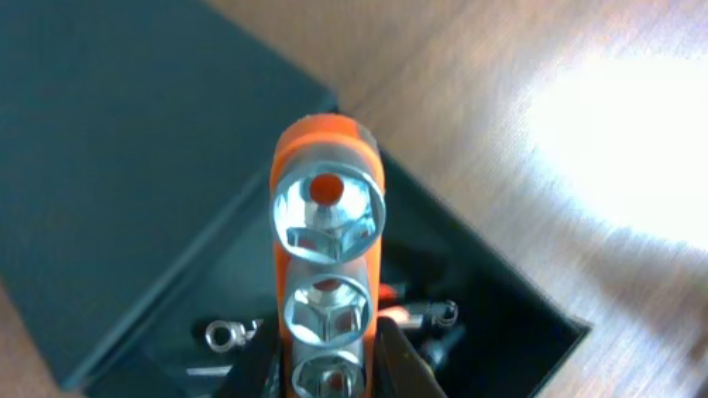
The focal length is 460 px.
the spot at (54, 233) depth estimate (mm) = 250
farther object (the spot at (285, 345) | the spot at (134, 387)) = spot at (134, 387)
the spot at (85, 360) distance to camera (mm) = 220
